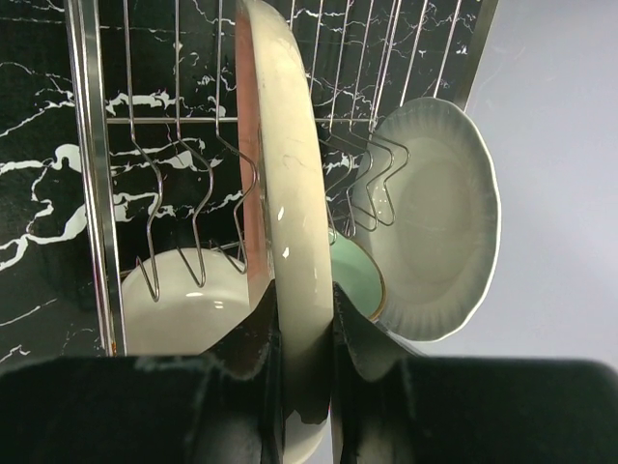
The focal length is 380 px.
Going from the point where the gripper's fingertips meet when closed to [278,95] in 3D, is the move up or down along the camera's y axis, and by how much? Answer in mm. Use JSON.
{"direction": "up", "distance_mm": 54}

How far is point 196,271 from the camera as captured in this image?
11.09 inches

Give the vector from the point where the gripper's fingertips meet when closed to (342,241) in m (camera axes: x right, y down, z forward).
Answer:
(0.031, -0.014, 0.227)

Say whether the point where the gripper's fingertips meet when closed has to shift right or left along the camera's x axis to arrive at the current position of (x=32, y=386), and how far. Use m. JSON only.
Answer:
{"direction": "left", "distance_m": 0.022}

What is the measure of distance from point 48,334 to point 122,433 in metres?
0.31

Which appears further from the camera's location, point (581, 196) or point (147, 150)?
point (581, 196)

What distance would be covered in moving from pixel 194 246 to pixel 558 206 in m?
0.48

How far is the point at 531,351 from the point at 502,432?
0.68m

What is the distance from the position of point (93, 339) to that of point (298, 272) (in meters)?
0.28

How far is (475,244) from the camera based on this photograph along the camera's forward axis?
0.27 meters

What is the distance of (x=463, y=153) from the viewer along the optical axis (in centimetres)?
27.6

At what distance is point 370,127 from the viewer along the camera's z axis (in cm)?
43.9

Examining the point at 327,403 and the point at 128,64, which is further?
the point at 128,64

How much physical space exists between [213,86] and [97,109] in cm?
15.7

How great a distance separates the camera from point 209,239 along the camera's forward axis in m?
0.34

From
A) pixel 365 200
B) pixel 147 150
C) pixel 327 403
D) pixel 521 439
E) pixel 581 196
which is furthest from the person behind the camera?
pixel 581 196

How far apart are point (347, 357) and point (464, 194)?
0.24m

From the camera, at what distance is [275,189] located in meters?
0.09

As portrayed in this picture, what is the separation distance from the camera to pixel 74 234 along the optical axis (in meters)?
0.26

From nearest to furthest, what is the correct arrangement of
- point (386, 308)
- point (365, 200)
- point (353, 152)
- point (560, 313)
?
1. point (386, 308)
2. point (365, 200)
3. point (353, 152)
4. point (560, 313)

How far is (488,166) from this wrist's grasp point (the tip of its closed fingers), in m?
0.17

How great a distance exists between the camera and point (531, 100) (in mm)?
501

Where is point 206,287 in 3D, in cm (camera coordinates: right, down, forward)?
(-8.1, 3.9, 28.5)

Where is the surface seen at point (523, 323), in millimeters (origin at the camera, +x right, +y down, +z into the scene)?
(334, 138, 594)

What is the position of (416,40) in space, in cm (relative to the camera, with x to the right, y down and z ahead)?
(11.9, -22.6, 43.2)

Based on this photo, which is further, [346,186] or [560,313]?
[560,313]

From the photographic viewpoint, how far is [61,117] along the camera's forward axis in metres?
0.23
